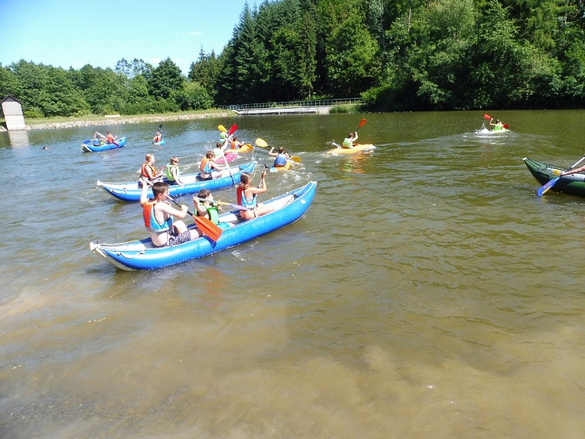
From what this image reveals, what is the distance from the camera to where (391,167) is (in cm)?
1599

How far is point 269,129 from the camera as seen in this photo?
3522 centimetres

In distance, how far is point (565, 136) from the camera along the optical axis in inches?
845

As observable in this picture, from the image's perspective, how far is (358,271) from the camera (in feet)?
23.6

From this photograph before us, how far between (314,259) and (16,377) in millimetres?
4834

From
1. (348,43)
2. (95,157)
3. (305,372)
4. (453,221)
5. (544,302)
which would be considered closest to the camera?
(305,372)

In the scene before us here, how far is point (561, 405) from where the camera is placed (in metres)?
4.10

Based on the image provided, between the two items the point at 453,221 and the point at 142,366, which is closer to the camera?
the point at 142,366

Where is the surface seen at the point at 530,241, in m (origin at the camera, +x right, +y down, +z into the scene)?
(4.62, 0.43, 8.04)

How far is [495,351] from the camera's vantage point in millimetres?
4922

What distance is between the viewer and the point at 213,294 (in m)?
6.68

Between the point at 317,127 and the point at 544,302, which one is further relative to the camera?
the point at 317,127

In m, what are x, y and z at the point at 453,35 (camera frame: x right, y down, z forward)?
(18.13, -20.69, 46.66)

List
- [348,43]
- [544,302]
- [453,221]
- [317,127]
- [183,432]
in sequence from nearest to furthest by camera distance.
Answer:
[183,432], [544,302], [453,221], [317,127], [348,43]

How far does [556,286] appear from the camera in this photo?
20.7 ft

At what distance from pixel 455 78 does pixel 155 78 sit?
56875mm

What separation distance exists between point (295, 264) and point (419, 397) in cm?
375

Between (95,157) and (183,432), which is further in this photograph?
(95,157)

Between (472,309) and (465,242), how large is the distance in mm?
2645

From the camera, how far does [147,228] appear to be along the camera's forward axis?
24.9 ft

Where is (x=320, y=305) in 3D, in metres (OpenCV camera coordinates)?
(0.42, 1.28, 6.17)

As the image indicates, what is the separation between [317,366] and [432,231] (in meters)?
5.05

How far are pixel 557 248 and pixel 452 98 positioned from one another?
40786mm
